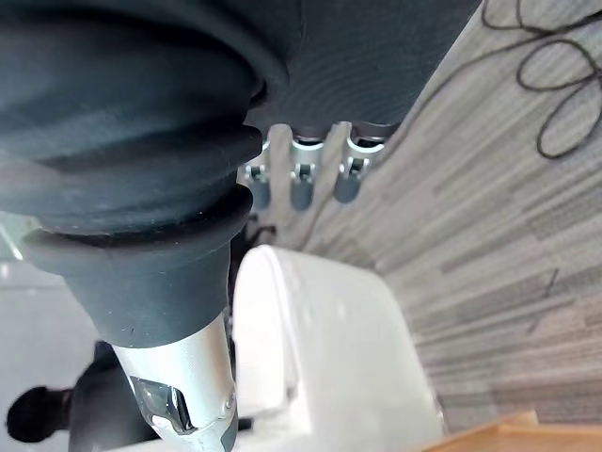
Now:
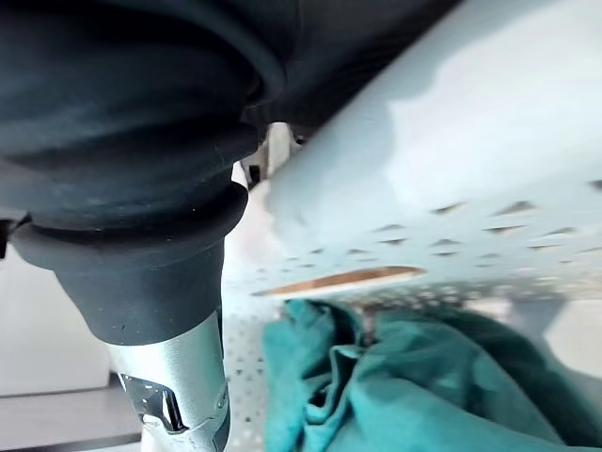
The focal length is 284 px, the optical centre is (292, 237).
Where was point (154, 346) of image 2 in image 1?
on the gripper
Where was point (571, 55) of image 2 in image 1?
out of view
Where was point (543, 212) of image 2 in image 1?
out of view
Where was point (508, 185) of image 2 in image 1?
out of view
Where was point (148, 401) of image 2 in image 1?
on the gripper
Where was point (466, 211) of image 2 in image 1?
out of view
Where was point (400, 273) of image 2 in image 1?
out of view
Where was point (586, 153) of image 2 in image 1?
out of view
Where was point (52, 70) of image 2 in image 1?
on the gripper
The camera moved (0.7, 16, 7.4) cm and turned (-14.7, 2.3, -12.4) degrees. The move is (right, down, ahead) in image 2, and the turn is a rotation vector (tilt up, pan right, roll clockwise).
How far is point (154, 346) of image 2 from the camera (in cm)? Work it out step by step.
Same point in image 1: it moves with the camera, so can't triangulate
Estimated depth ≈ 7.7 cm
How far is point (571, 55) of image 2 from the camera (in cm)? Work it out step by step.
Same point in image 1: out of view, so can't triangulate
Estimated depth ≈ 4.3 cm
